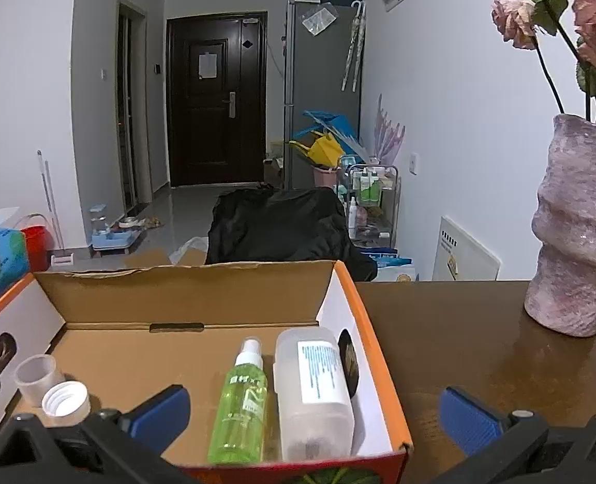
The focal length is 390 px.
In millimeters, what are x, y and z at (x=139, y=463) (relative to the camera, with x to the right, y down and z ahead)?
(-31, 41, 60)

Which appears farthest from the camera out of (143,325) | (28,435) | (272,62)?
(272,62)

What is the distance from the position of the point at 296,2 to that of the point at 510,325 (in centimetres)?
281.1

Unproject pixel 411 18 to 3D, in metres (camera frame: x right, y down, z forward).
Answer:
(0.527, -1.118, 1.608)

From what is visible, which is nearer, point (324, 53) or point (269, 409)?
point (269, 409)

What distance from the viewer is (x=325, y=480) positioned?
153 millimetres

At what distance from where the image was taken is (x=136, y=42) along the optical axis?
3365mm

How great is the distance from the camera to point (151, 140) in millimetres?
3925

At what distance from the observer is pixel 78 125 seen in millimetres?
2301

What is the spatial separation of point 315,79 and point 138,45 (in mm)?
2072

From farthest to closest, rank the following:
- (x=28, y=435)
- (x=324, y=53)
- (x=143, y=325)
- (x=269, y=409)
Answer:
(x=324, y=53)
(x=143, y=325)
(x=269, y=409)
(x=28, y=435)

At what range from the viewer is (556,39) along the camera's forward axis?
0.66m

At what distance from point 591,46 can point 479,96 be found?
101.6 cm

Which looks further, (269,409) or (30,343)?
(30,343)

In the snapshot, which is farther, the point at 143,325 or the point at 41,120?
the point at 41,120

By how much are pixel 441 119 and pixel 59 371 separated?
1473 mm

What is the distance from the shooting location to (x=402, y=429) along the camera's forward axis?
0.540ft

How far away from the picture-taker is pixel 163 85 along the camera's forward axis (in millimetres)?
4145

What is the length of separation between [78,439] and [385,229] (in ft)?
6.39

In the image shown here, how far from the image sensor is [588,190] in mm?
305

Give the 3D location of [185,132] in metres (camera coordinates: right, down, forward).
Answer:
(-1.333, -1.336, 4.371)

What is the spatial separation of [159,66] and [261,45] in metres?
1.19

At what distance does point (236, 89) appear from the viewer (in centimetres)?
425.4
